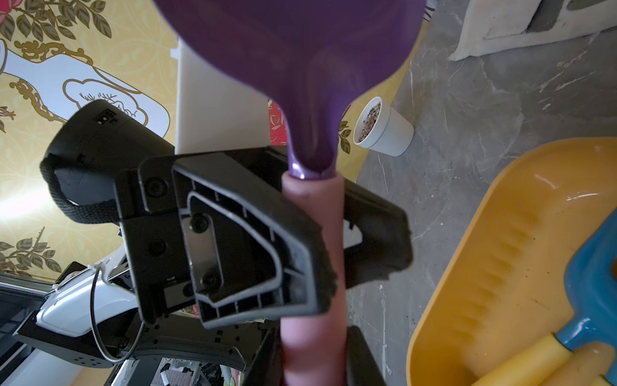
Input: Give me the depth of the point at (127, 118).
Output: Around 16.1 centimeters.
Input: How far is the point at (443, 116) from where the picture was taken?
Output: Around 41.7 centimeters.
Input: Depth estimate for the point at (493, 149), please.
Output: Around 31.2 centimeters.
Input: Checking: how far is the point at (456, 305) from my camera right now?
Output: Around 23.8 centimeters.
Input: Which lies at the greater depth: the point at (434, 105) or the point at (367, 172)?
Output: The point at (367, 172).
